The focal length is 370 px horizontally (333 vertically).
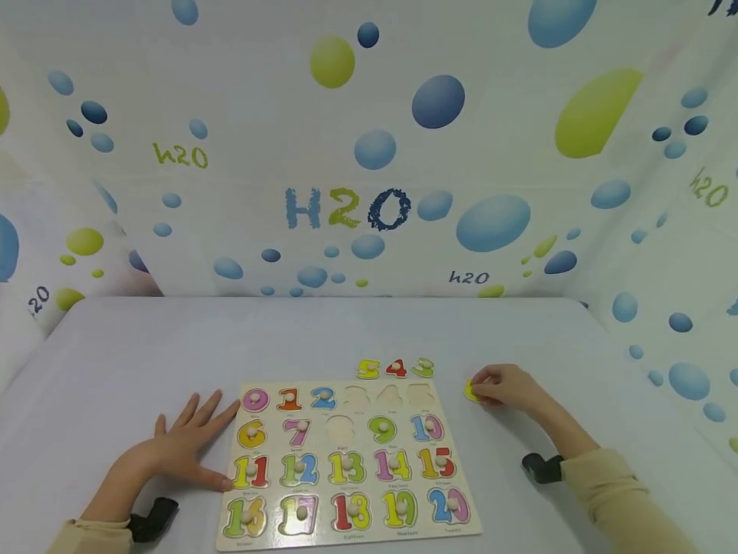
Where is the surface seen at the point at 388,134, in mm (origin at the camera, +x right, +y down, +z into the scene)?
(26, -216, 508)

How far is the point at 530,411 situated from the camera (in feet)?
1.65

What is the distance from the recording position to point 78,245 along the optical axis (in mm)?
592

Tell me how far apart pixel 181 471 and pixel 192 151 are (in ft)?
1.47

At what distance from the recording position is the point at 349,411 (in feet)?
1.74

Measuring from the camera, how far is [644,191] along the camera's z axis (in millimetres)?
664

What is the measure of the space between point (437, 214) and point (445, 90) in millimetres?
204

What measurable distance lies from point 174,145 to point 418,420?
0.55 m

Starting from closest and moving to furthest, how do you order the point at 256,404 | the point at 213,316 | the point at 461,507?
the point at 461,507, the point at 256,404, the point at 213,316

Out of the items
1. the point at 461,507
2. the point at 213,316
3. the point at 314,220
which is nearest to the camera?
the point at 461,507

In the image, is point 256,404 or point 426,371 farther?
point 426,371

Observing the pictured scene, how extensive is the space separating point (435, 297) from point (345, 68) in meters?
0.50

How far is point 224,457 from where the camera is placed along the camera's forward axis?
0.45 metres

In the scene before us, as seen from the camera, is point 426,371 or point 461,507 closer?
point 461,507

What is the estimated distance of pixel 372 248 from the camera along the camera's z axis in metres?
0.66

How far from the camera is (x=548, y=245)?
2.412 feet

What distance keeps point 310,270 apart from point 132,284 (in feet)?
1.15

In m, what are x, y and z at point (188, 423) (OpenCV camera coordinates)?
(-0.239, 0.214, 0.466)

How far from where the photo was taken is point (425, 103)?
48.5 centimetres

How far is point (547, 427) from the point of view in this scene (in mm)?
481

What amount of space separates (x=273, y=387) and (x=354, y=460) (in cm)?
16.0

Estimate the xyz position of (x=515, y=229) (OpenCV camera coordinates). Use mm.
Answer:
(243, -88, 641)

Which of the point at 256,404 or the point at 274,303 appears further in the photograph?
the point at 274,303
